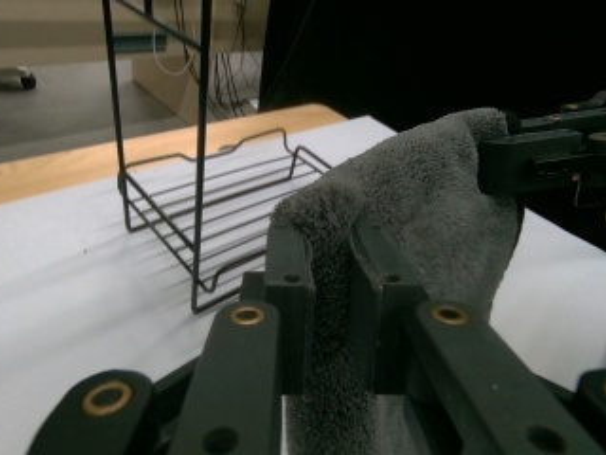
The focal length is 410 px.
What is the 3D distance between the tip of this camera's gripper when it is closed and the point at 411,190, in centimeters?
4.6

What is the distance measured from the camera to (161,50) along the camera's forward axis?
1.477 metres

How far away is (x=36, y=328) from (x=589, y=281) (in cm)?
52.4

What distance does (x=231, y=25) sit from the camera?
1615mm

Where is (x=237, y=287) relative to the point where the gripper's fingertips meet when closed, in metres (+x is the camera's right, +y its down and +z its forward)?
(-0.057, 0.041, 0.219)

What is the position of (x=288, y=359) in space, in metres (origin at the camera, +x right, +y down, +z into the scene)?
(-0.003, 0.026, 0.080)

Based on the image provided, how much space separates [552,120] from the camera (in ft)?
0.672

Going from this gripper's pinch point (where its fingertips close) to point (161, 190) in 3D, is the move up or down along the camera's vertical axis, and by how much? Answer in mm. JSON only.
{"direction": "up", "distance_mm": 45}

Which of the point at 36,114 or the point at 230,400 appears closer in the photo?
the point at 230,400

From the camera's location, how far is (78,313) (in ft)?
0.928

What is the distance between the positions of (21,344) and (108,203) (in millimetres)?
157

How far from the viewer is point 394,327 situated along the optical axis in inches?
2.99

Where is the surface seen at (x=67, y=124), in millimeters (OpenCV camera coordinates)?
(-943, -413, 1590)

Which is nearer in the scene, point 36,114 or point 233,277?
point 233,277

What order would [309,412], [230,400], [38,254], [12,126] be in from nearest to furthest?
1. [230,400]
2. [309,412]
3. [38,254]
4. [12,126]

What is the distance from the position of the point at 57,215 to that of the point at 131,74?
1.946m

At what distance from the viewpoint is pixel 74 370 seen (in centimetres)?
25.2

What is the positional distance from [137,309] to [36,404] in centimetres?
8.5

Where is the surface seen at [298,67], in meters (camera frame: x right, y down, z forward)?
(-0.019, -0.604, 1.551)

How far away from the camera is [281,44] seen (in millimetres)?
1552

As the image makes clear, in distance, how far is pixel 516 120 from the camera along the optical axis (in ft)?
0.622

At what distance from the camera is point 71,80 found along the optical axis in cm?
187.8

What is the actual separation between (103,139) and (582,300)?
160.2cm

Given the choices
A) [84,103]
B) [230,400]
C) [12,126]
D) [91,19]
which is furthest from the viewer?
[84,103]

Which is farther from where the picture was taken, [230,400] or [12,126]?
[12,126]

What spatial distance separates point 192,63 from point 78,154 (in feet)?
4.161

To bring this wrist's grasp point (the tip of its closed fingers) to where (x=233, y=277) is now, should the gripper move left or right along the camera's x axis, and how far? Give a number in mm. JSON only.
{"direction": "left", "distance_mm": 62}
